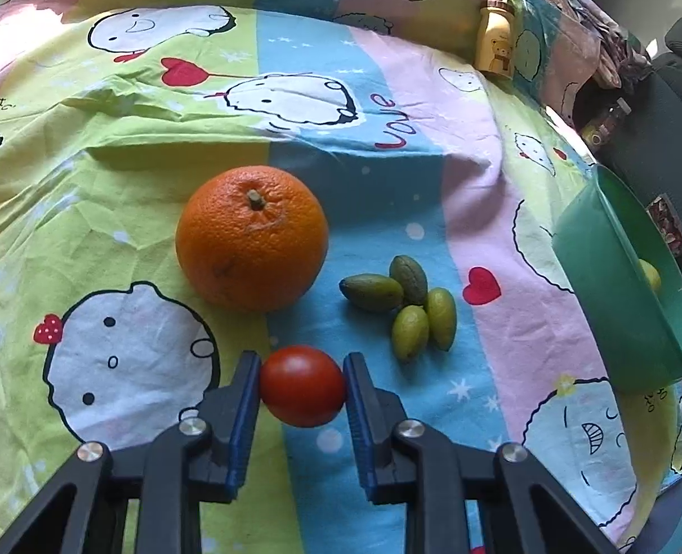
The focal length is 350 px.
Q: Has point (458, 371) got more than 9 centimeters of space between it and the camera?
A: Yes.
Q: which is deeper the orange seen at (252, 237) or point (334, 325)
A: Point (334, 325).
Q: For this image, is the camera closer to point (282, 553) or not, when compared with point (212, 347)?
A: Yes.
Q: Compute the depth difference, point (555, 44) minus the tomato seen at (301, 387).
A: ~39.2 centimeters.
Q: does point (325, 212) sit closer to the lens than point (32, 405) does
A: No.
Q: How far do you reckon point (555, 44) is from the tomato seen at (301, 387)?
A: ~80.4 centimeters.
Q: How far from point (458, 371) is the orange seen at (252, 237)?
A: ~12.6 centimeters.
